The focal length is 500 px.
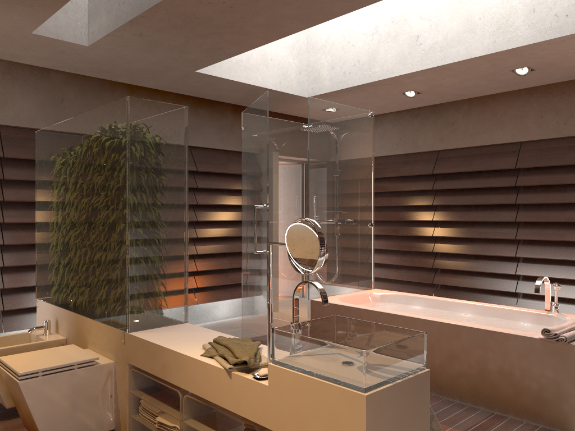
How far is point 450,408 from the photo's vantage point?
3094mm

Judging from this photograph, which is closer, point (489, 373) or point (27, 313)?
point (489, 373)

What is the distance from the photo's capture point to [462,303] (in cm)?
405

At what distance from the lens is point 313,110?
4.21 meters

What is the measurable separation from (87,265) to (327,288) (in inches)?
83.0

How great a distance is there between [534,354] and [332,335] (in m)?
1.59

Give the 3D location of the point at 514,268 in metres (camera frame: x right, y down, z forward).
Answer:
(2.43, 0.57, 5.34)

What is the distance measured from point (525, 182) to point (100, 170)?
4.33 m

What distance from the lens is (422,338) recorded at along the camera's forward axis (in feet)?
5.44

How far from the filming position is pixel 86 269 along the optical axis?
290cm

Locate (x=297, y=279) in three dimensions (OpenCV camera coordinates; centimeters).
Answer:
(10, 69, 532)

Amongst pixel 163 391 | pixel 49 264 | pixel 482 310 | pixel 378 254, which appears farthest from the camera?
pixel 378 254

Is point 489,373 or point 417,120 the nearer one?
point 489,373

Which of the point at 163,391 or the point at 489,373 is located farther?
the point at 489,373

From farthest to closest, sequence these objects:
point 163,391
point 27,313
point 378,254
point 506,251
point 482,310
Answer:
point 378,254 → point 506,251 → point 27,313 → point 482,310 → point 163,391

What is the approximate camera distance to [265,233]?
13.2 feet

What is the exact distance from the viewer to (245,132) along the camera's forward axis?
184 inches

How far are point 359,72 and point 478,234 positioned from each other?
2.28m

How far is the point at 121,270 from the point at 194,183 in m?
3.14

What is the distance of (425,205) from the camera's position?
20.3 feet

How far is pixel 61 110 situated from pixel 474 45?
373cm

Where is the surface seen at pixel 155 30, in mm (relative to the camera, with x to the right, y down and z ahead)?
(-923, -1295, 3475)

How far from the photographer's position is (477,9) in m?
4.06
